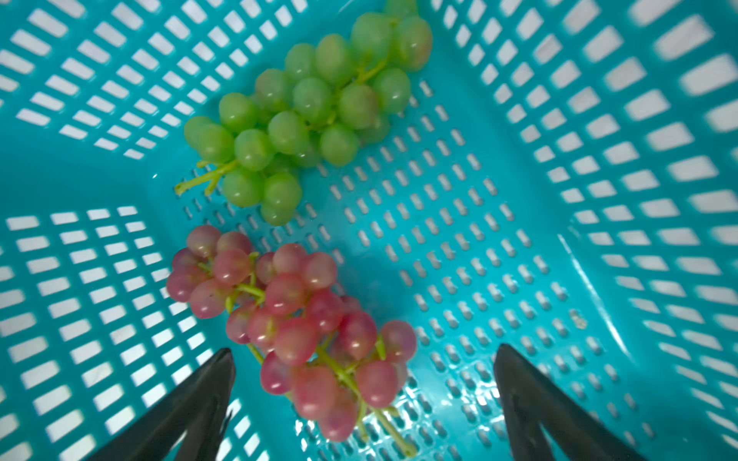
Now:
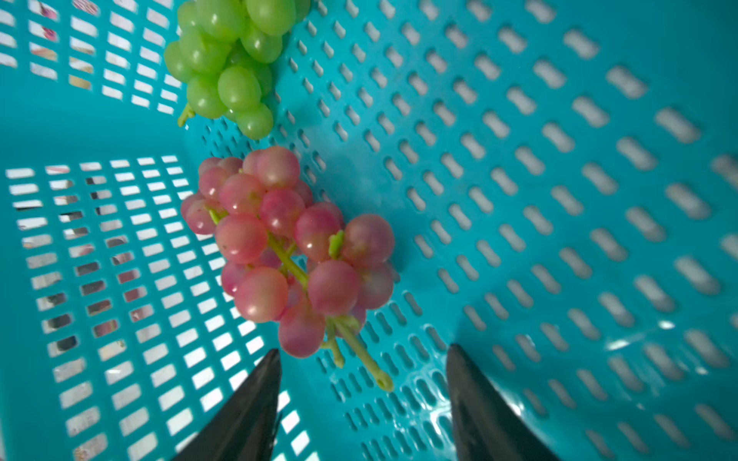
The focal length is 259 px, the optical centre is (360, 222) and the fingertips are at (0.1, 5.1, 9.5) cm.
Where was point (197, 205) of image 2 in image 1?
[206, 288]
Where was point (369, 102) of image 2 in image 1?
[392, 224]
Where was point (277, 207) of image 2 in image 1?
[324, 310]
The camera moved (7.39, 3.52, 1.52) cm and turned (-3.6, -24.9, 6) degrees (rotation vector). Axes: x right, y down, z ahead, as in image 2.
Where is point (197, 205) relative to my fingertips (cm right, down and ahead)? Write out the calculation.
Match in image 1: (206, 288)
Lens distortion: small
Without the rotation = (206, 288) rotated by (3.6, 24.9, -6) degrees = (340, 271)
Disparity in x = 340 - 197 = 143 px
Pixels from centre = 340 - 360 = -20 px
Depth = (focal length * move right - pixels from centre * move ahead) / disparity = (259 * 7.39 - (-20) * 1.52) / 143 = (1914.01 - (-30.4)) / 143 = 1944.41 / 143 = 13.6 cm
Right of the camera = (x - centre x) * depth / focal length = (197 - 360) * 13.6 / 259 = -8.6 cm
Down from the camera = (y - centre y) * depth / focal length = (205 - 222) * 13.6 / 259 = -0.9 cm
Offset = (right, down, depth) - fingertips = (-8.6, -0.9, 13.6) - (0.1, 5.1, 9.5) = (-8.7, -6.0, 4.1) cm
Between the fingers? no
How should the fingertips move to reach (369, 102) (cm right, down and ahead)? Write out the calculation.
Match in image 1: (392, 224)
Lens distortion: small
Without the rotation = (392, 224) rotated by (3.6, 24.9, -6) degrees = (521, 196)
Disparity in x = 521 - 369 = 152 px
Pixels from centre = 521 - 360 = 161 px
Depth = (focal length * move right - pixels from centre * move ahead) / disparity = (259 * 7.39 - 161 * 1.52) / 152 = (1914.01 - 244.72) / 152 = 1669.29 / 152 = 11.0 cm
Right of the camera: about 0.4 cm
Down from the camera: about -4.7 cm
Offset = (right, down, depth) - fingertips = (0.4, -4.7, 11.0) - (0.1, 5.1, 9.5) = (0.3, -9.8, 1.5) cm
Between the fingers? no
